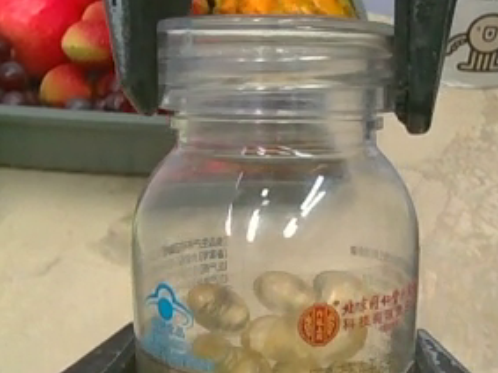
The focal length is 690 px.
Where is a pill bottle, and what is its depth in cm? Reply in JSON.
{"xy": [277, 234], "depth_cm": 10.2}
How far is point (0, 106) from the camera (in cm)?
42.1
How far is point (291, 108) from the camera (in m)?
0.101
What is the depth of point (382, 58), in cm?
10.5
